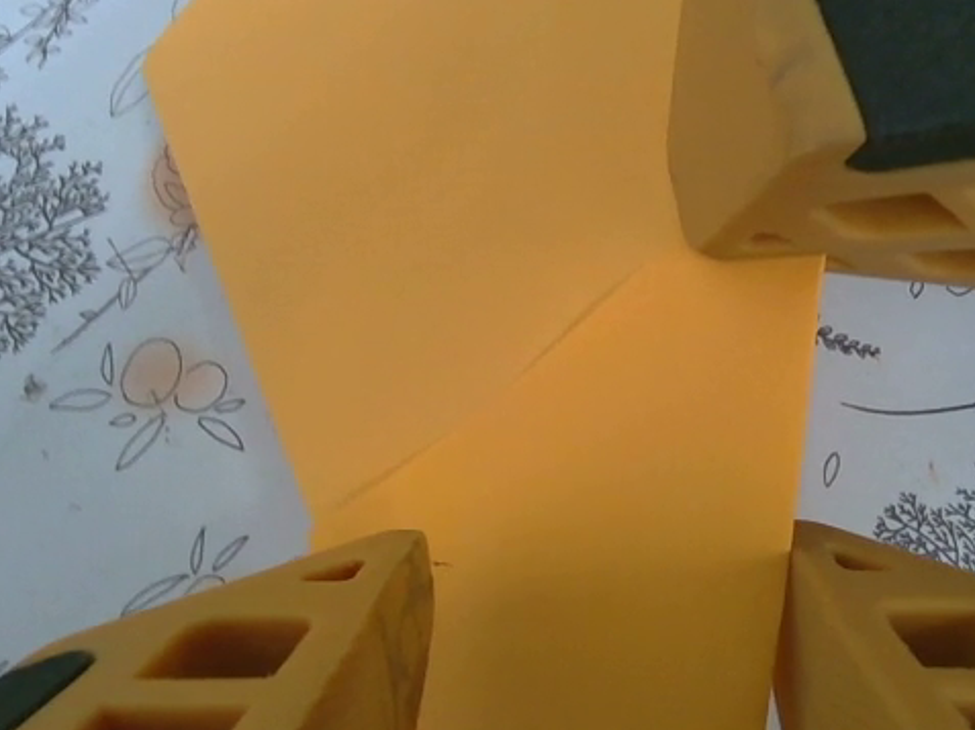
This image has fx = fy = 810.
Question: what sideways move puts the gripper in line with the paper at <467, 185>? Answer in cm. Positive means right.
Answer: -1.9

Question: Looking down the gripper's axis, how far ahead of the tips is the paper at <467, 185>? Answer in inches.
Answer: 1.6

